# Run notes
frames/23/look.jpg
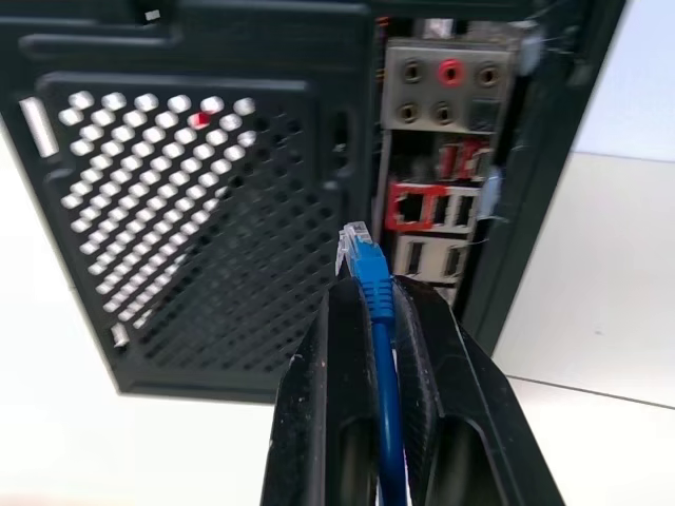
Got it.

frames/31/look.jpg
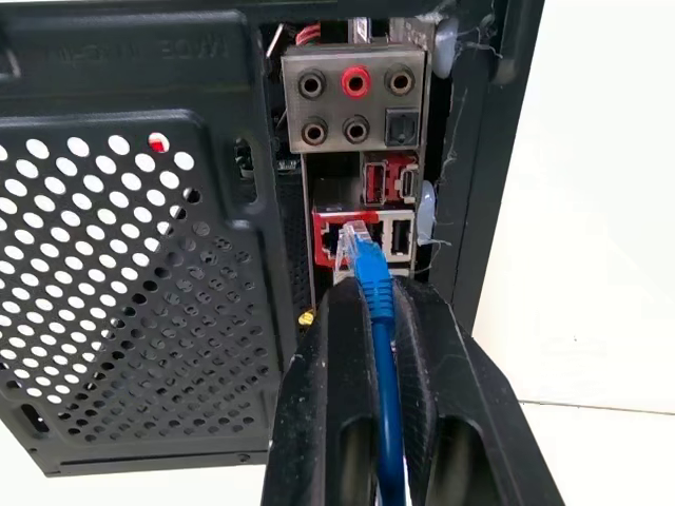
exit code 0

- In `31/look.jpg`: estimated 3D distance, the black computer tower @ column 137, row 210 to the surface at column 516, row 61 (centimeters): 11.0
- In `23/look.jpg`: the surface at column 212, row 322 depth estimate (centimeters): 19.0
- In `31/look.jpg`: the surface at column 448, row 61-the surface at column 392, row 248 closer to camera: surface at column 448, row 61
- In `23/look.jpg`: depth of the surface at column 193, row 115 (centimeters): 13.3
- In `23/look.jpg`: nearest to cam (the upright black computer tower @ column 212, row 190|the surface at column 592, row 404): upright black computer tower @ column 212, row 190
